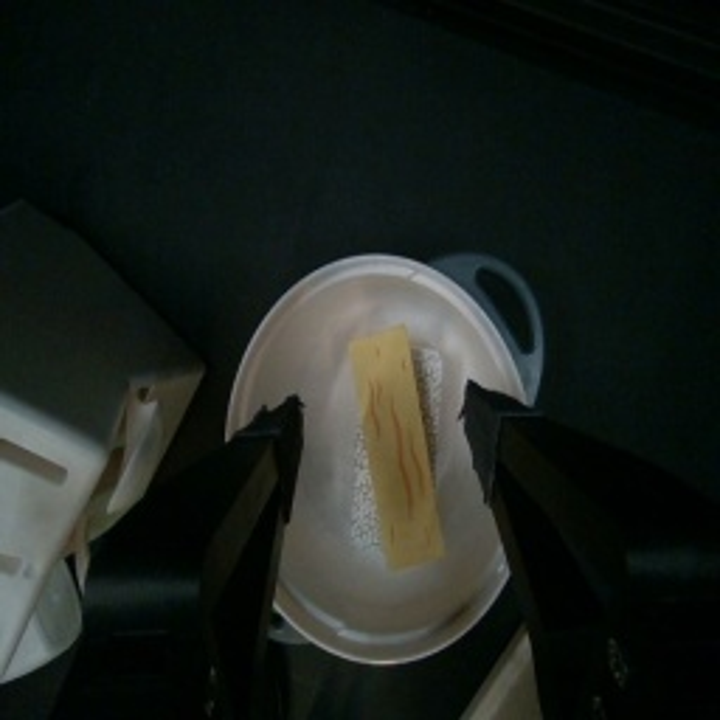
If I'm looking through this camera, how far away is the white bowl near (316,338)? Not visible? Then just say unknown.

208 mm

Estimate the distance between the camera and the yellow strip. Not visible? Then just say unknown.

196 mm

How far does point (524,251) lie from the point of view of this shot?

213 mm

